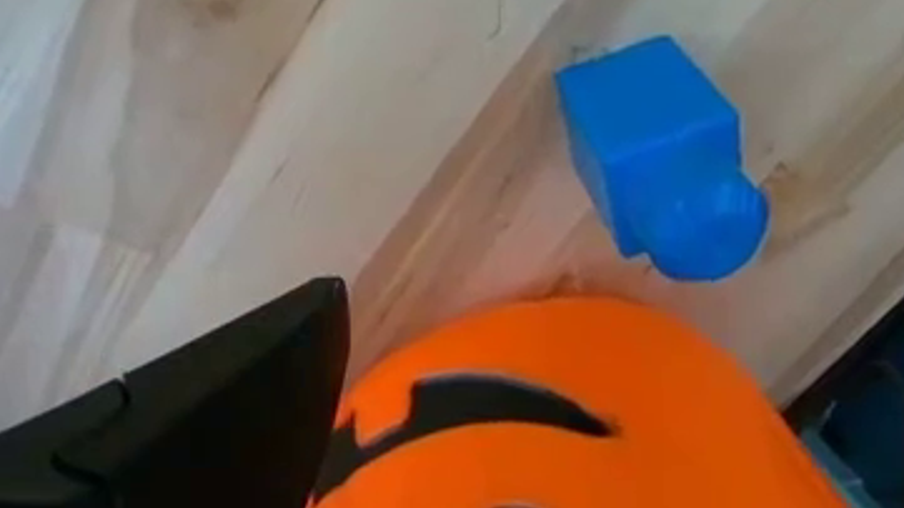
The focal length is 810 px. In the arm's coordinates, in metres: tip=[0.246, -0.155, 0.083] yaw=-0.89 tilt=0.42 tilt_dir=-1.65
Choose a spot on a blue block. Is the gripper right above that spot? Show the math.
Blue block: pixel (657, 158)
Where the gripper would land: (473, 10)
Offset right in the image: about 0.029 m
Offset up in the image: about -0.020 m
Image right, in the arm's axes = (cos(yaw), sin(yaw)) = (cos(-0.89), sin(-0.89)) = (0.629, -0.777)
Image up, in the arm's axes = (-sin(yaw), cos(yaw)) = (0.777, 0.629)
Move = offset right * image right + offset up * image up = 0.029 * (0.629, -0.777) + (-0.020) * (0.777, 0.629) = (0.003, -0.035) m
New position = tip + move = (0.246, -0.155) + (0.003, -0.035) = (0.249, -0.190) m
Length of the move = sqrt(0.003^2 + (-0.035)^2) = 0.035 m
Lined up (within 0.02 m)? 0.035 >= 0.02, so no
